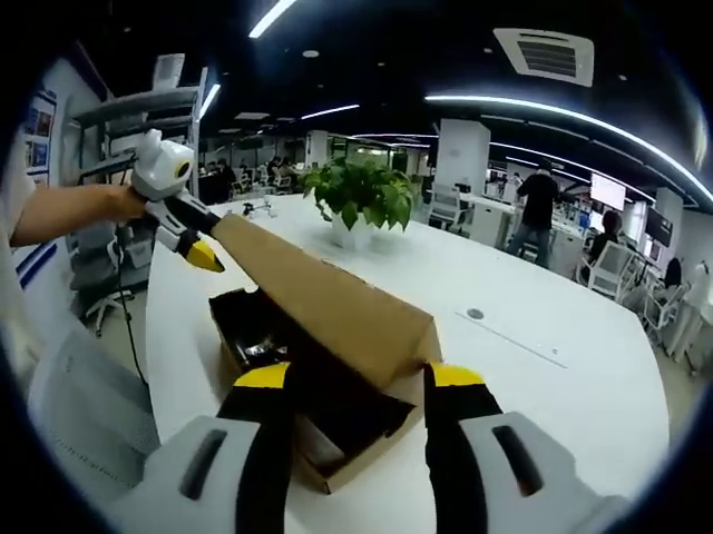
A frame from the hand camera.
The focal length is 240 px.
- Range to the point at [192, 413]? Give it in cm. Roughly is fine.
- 20 centimeters, roughly.
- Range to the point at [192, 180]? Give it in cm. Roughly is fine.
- 165 centimeters, roughly.
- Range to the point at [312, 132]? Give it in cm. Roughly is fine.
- 565 centimeters, roughly.
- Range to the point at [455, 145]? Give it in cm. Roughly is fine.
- 468 centimeters, roughly.
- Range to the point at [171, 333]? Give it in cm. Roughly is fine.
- 32 centimeters, roughly.
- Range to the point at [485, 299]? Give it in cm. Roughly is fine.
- 52 centimeters, roughly.
